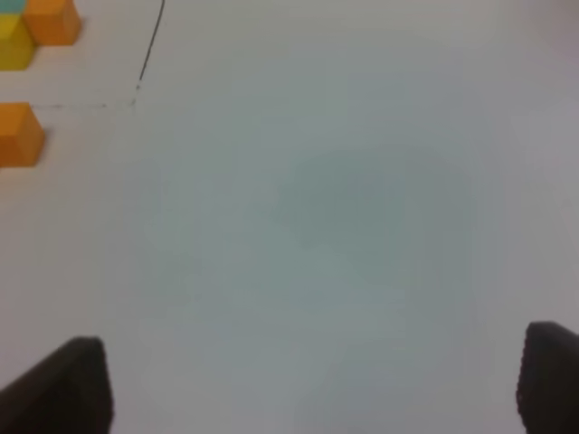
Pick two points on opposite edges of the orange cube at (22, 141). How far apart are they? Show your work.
Physical span ≈ 4.6 cm
Edges: (22, 102), (22, 166)
Span in pixels = 166 − 102 = 64 px
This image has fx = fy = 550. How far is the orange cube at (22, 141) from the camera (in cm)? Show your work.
Depth = focal length × physical span / span in pixels = 550 × 4.6 / 64 = 39.5 cm
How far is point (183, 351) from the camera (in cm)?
31.3
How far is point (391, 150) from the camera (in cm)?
40.8
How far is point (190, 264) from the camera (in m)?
0.348
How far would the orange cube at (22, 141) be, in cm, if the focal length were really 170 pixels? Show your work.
Depth = focal length × physical span / span in pixels = 170 × 4.6 / 64 = 12.2 cm
